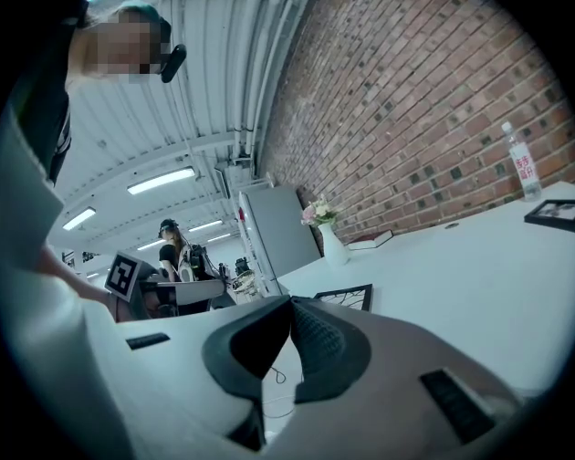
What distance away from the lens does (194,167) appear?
204.8 cm

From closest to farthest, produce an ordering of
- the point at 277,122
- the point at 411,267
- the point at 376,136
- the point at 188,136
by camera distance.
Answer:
1. the point at 411,267
2. the point at 376,136
3. the point at 277,122
4. the point at 188,136

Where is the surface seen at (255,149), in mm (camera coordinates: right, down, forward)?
(-611, -1510, 2298)

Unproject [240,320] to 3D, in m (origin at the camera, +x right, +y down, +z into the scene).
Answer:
(-0.025, 0.049, 0.064)

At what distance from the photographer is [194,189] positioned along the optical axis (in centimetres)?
295.5

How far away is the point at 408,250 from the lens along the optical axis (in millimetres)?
382

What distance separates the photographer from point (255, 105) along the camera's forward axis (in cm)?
122.2

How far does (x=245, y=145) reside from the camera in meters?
2.029

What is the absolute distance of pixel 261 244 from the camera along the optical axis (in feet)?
3.878

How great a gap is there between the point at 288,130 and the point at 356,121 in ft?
2.769

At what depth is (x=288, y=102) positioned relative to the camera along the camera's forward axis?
104.4 centimetres

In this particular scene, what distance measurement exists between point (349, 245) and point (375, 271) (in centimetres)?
43.5

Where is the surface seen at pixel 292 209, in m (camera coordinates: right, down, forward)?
(0.050, -0.205, 1.348)

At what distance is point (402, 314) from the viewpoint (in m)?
0.166

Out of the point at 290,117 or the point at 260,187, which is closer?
the point at 290,117

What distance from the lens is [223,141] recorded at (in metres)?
1.822

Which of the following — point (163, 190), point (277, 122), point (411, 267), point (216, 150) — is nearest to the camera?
point (411, 267)

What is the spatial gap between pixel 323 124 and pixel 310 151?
0.881 ft

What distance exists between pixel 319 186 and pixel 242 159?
67.22 inches

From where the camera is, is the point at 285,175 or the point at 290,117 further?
the point at 285,175

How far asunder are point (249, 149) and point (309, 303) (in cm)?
233.2

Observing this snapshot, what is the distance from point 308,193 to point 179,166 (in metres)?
2.483

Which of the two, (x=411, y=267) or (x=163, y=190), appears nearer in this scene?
(x=411, y=267)
